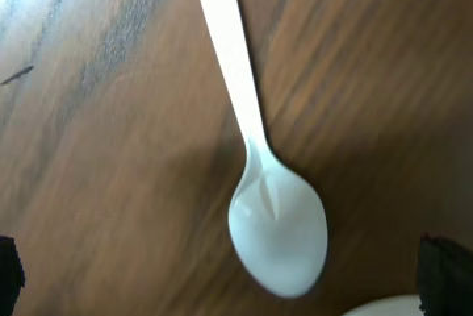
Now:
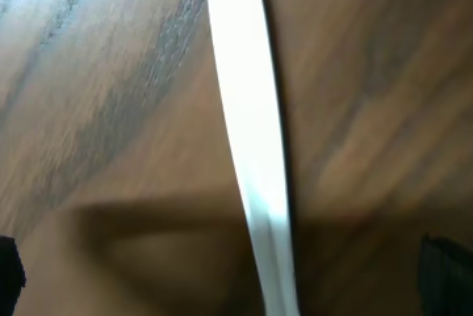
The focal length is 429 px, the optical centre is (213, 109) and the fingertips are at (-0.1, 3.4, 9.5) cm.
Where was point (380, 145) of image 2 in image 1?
[304, 17]
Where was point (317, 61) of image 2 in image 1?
out of view
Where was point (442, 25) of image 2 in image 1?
out of view
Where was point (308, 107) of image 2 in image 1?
out of view
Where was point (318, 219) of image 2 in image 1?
[272, 74]
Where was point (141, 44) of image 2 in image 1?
out of view
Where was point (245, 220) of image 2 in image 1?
[223, 82]
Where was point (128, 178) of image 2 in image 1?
[139, 65]
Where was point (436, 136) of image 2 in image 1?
[339, 7]
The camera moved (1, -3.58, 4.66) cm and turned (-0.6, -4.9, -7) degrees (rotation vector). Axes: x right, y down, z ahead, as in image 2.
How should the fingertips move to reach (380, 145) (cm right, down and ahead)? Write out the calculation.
In image 1: (304, 17)
Lens distortion: small
Corrected for the turn = (304, 17) rotated by (0.6, 4.9, 7) degrees = (355, 24)
Parallax in y = 24 − 145 = -121 px
Pixels from centre = 24 − 109 = -85 px
Depth = (focal length × move down − pixels from centre × move ahead) ÷ parallax = (429 × (-3.58) − (-85) × 4.66) ÷ (-121) = (-1535.82 − (-396.1)) ÷ (-121) = -1139.72 ÷ (-121) = 9.4 cm
Right of the camera = (x − centre x) × depth ÷ focal length = (380 − 213) × 9.4 ÷ 429 = 3.7 cm
Down from the camera = (y − centre y) × depth ÷ focal length = (145 − 109) × 9.4 ÷ 429 = 0.8 cm
From the fingertips = (right, down, depth) − fingertips = (3.7, 0.8, 9.4) − (-0.1, 3.4, 9.5) = (3.8, -2.6, -0.1) cm
Between the fingers? no
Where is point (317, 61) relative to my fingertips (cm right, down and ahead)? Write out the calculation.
In image 1: out of view, so can't triangulate
Estimated depth ≈ 9.0 cm
Right of the camera = (x − centre x) × depth ÷ focal length = (317 − 213) × 9.0 ÷ 429 = 2.2 cm
Down from the camera = (y − centre y) × depth ÷ focal length = (61 − 109) × 9.0 ÷ 429 = -1.0 cm
From the fingertips = (right, down, depth) − fingertips = (2.2, -1.0, 9.0) − (-0.1, 3.4, 9.5) = (2.3, -4.4, -0.5) cm
Between the fingers? no
